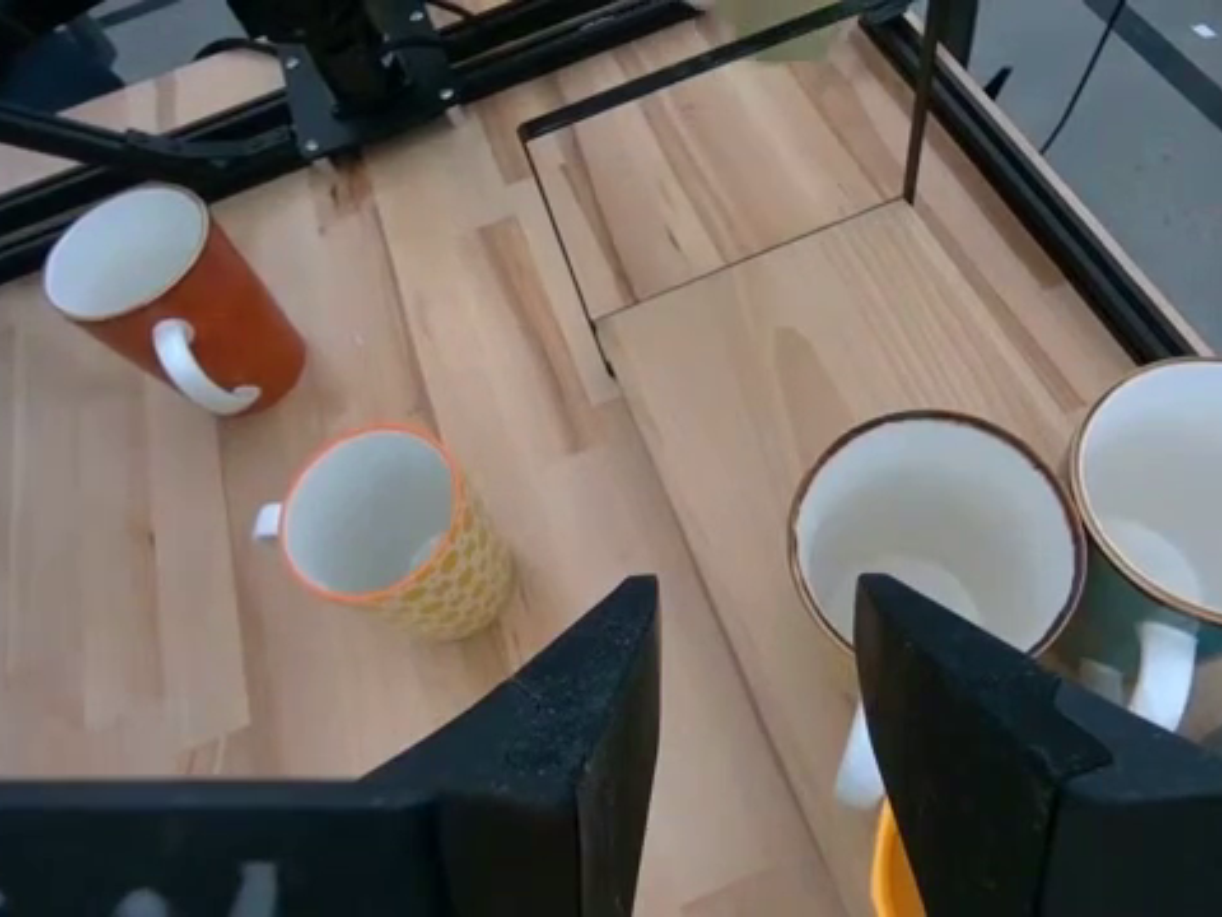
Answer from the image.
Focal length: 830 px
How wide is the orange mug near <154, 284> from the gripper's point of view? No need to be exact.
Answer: around 8 centimeters
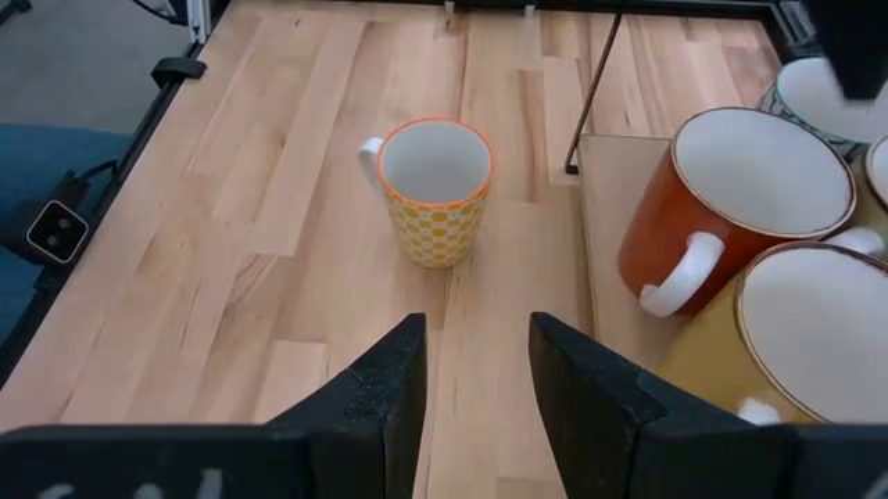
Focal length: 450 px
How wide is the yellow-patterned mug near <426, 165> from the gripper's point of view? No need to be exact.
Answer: around 8 centimeters
